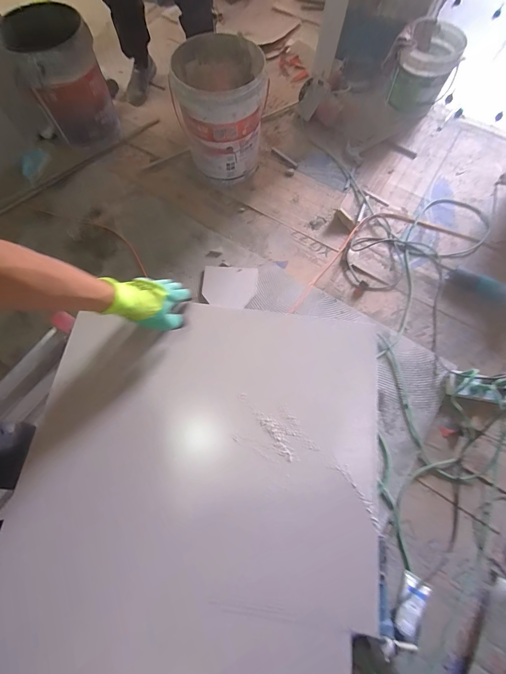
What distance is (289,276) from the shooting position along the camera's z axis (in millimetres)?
1075

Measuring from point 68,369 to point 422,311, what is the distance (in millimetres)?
1002

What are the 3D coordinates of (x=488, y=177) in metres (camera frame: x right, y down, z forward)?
(0.868, -0.589, 1.155)

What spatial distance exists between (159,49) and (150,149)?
545 millimetres

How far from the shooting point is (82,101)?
114.1 cm

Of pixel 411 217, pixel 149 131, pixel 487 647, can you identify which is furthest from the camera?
pixel 149 131

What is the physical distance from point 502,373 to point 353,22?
1.406 meters

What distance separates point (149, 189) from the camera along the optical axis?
4.012ft

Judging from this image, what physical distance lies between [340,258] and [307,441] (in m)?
0.740

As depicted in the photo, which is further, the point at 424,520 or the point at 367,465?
the point at 424,520

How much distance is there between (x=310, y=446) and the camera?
55.5cm

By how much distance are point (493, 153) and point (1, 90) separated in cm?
185.6

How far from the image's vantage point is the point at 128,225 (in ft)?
3.762

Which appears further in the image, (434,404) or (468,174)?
(468,174)

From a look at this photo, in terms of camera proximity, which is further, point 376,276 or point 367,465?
point 376,276

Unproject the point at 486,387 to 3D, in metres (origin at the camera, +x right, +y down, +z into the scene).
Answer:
(0.656, 0.142, 0.881)

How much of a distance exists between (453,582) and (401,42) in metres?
1.677

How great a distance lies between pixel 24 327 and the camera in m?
0.938

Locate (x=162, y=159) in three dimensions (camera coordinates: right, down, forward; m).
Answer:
(-0.364, -0.712, 1.257)

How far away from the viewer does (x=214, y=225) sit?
1146 millimetres

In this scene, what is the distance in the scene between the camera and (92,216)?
114.4 centimetres

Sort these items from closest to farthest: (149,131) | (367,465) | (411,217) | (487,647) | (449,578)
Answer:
(367,465) → (487,647) → (449,578) → (411,217) → (149,131)

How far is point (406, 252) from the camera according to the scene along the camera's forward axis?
1092 mm
